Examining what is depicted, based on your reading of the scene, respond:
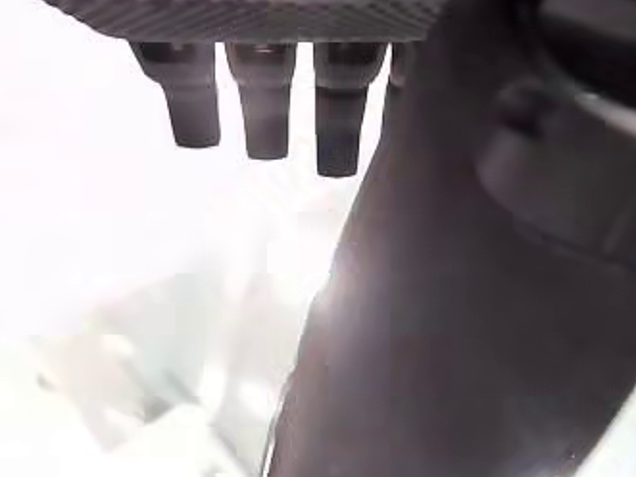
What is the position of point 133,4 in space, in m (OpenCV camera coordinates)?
(-0.022, -0.028, 0.068)

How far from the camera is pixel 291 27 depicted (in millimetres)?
73

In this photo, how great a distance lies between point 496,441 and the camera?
6.9cm

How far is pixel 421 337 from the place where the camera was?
0.065 metres

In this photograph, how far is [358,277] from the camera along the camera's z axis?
69 millimetres

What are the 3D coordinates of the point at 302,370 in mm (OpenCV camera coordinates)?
(-2, 19, 87)

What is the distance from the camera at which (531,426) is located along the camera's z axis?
0.218 ft

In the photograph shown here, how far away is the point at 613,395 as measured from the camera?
6.2cm

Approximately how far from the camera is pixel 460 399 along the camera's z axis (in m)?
0.067

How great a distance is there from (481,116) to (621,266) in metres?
0.018

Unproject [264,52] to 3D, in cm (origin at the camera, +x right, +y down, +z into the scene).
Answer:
(-1.2, -4.1, 12.6)

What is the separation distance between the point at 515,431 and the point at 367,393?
0.018 m

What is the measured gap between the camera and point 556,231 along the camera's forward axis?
5.1 cm

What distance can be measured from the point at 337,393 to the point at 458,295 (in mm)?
26

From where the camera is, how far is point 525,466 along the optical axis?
2.79 inches

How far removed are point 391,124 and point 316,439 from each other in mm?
48
